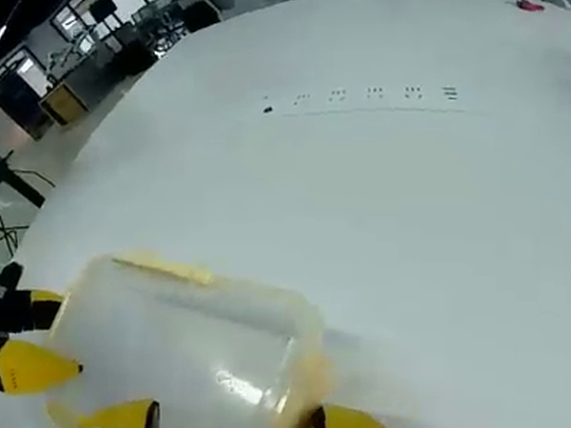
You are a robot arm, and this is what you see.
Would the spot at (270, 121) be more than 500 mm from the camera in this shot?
No

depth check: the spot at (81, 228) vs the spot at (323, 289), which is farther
The spot at (81, 228)

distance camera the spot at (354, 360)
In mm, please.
165 mm

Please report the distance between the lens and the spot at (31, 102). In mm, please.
3595 mm

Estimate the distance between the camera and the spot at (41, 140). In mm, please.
3611 mm

